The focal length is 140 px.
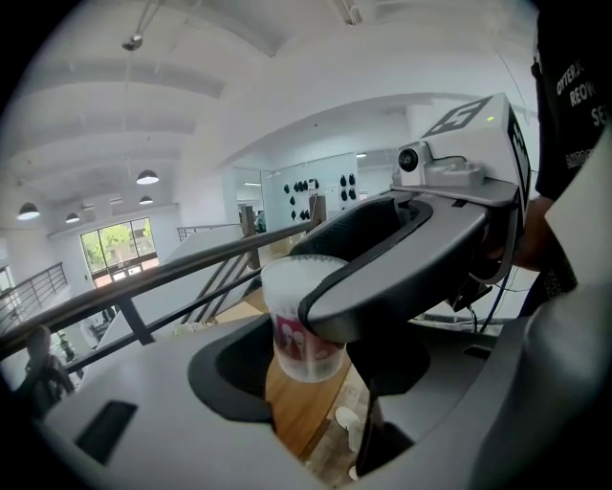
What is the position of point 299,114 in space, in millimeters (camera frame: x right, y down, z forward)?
(-82, -1421, 1264)

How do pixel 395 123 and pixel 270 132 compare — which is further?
pixel 395 123

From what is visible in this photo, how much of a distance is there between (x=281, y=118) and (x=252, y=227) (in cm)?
167.3

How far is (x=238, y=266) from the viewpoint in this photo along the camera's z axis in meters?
2.223

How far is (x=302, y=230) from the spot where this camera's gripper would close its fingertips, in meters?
1.220

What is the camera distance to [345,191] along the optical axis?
10.323 ft

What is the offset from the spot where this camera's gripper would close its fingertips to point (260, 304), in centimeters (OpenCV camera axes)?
(-23.8, 24.5, 55.5)

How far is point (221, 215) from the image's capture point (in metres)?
2.890

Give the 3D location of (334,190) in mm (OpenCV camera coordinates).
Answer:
(635, -1267, 3276)

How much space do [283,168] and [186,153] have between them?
2914 millimetres

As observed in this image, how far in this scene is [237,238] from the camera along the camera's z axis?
2323mm

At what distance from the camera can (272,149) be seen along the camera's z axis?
11.698ft

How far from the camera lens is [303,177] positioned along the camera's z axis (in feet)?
11.757

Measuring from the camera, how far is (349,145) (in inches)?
108.94

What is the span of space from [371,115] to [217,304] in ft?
14.588

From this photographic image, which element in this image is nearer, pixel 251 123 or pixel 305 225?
pixel 305 225

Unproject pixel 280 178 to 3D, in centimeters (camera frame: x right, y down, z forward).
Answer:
(-76.9, -190.5, 392.9)

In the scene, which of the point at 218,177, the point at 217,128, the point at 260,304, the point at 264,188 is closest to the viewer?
the point at 260,304

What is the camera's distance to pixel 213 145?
87.09 inches

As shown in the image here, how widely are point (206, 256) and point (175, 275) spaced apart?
0.534 ft

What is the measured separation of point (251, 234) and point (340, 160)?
254.5cm

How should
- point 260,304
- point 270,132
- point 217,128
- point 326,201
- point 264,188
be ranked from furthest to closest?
point 264,188
point 326,201
point 217,128
point 270,132
point 260,304

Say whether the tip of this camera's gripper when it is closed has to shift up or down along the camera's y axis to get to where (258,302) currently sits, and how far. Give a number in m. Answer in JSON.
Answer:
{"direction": "down", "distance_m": 0.241}

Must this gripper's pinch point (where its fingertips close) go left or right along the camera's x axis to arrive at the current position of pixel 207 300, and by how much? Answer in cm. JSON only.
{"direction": "left", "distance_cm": 52.0}

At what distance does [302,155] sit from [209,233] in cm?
287.6

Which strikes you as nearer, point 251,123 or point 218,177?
point 251,123

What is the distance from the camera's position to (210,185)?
287.9 cm
